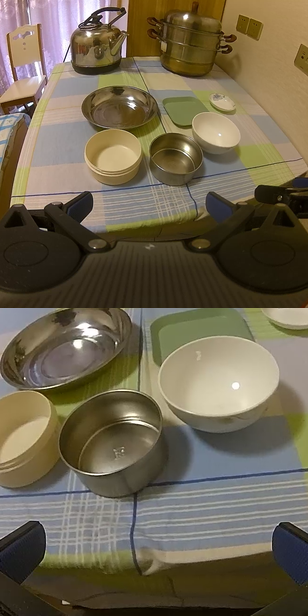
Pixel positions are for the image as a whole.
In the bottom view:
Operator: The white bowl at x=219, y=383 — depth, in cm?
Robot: 38 centimeters
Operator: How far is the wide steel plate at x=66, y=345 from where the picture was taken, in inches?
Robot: 21 inches
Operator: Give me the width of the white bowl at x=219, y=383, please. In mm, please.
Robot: 120 millimeters
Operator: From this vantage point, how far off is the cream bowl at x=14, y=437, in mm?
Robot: 431 millimeters
